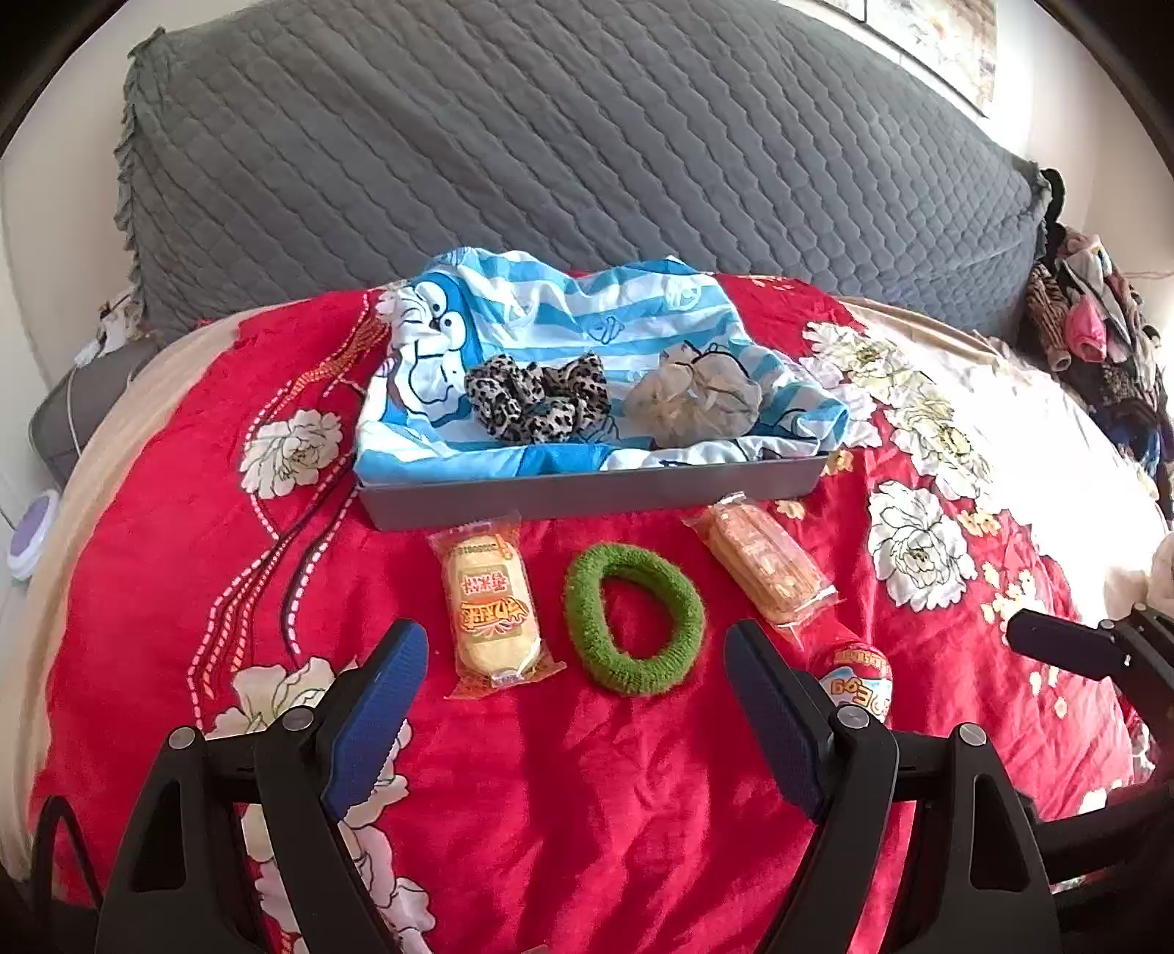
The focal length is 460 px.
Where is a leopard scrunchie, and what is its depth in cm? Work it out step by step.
Pixel: (540, 401)
Endpoints: (469, 401), (608, 399)
Apparent size = √((608 - 469)² + (401 - 399)²) = 139 px
Actual size ≈ 9.5 cm
Depth = focal length · actual size / apparent size = 460 · 9.5 / 139 = 31.4 cm
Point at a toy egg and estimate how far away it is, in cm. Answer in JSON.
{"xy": [855, 679], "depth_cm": 16.4}
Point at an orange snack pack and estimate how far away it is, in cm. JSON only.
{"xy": [764, 562], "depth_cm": 22.4}
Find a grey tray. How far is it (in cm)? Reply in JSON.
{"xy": [588, 500], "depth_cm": 26.7}
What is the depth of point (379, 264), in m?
0.53
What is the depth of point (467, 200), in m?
0.50
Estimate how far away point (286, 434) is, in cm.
29.9
